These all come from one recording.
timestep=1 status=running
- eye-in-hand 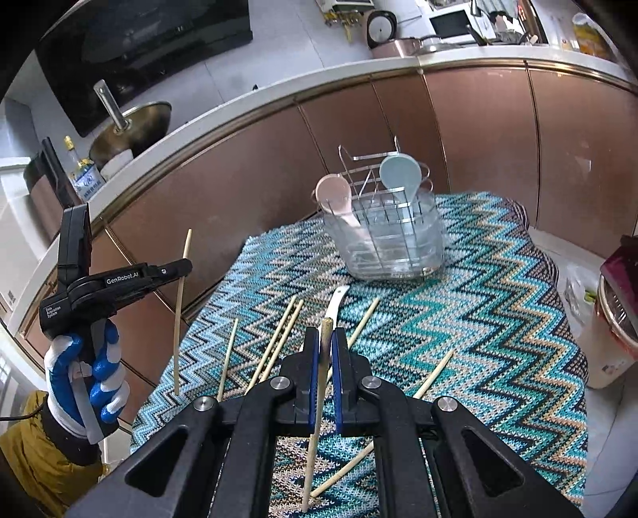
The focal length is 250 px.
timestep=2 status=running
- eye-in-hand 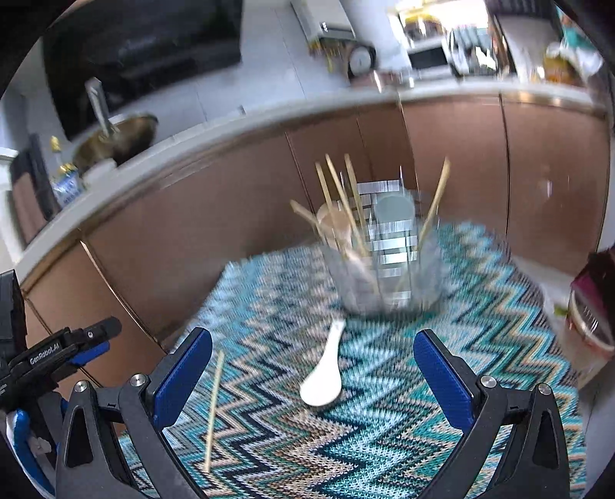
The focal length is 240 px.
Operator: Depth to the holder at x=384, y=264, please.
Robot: Its depth is about 25.2 cm.
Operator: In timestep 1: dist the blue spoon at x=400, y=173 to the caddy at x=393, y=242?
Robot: Straight line: 8.3 cm.
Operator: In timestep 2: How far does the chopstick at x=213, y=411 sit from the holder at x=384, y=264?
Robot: Straight line: 28.3 cm.
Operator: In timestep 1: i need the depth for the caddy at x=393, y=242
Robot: That's 27.7 cm.
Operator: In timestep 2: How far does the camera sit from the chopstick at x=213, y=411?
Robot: Its depth is about 24.4 cm.
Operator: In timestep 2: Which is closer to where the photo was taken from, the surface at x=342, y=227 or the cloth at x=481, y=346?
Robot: Pretty sure it's the cloth at x=481, y=346.
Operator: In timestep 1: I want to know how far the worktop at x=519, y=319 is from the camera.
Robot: About 20.0 cm from the camera.
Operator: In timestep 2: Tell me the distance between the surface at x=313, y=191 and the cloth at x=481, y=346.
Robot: Estimated: 58.2 cm.
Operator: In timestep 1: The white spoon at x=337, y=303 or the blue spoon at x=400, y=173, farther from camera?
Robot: That would be the white spoon.
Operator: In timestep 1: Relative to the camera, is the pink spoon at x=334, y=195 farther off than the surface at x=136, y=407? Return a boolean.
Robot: False
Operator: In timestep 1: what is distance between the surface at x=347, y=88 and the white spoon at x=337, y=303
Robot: Close to 64.6 cm.
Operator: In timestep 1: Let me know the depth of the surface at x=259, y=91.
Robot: Looks like 46.5 cm.
